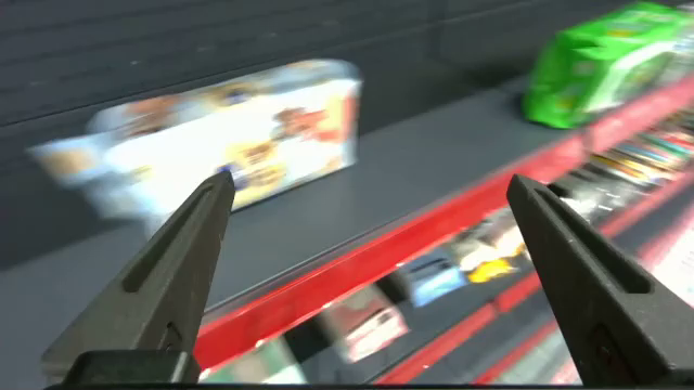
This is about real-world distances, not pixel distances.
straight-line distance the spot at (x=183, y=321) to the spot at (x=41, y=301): 31.7cm
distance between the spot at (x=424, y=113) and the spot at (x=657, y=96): 34.3cm
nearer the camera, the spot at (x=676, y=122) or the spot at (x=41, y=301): the spot at (x=41, y=301)
